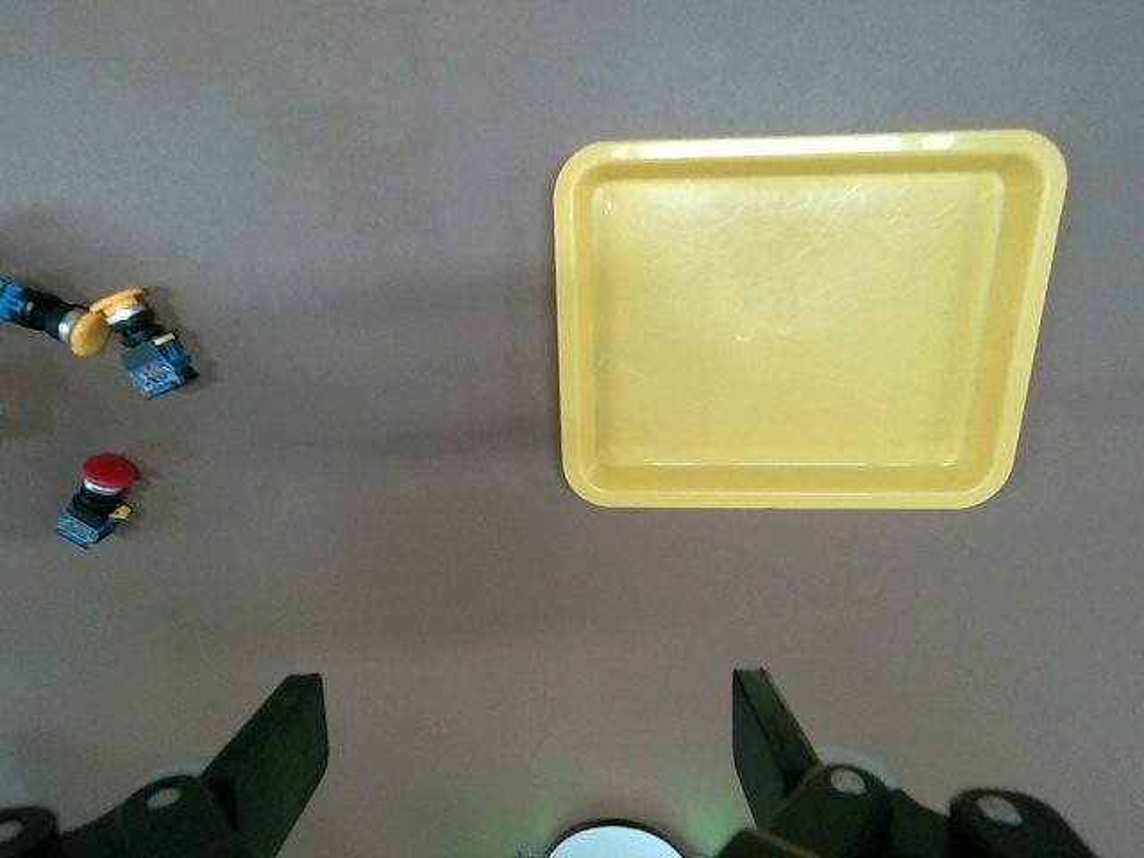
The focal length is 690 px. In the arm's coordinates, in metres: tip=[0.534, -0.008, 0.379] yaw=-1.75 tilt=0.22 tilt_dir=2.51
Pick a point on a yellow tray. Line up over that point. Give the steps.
Yellow tray: at (799, 317)
Spot straight below the gripper: (605, 354)
Offset right in the image ≈ 0.142 m
Offset up in the image ≈ 0.029 m
Image right, in the arm's axes = (cos(yaw), sin(yaw)) = (cos(-1.75), sin(-1.75)) = (-0.178, -0.984)
Image up, in the arm's axes = (-sin(yaw), cos(yaw)) = (0.984, -0.178)
Move = offset right × image right + offset up × image up = 0.142 × (-0.178, -0.984) + 0.029 × (0.984, -0.178) = (0.003, -0.145) m
Goal = tip + move = (0.534, -0.008) + (0.003, -0.145) = (0.537, -0.153) m
Distance to move = √(0.003² + (-0.145)²) = 0.145 m
Lined up already (within 0.02 m)? 0.145 ≥ 0.02, so no
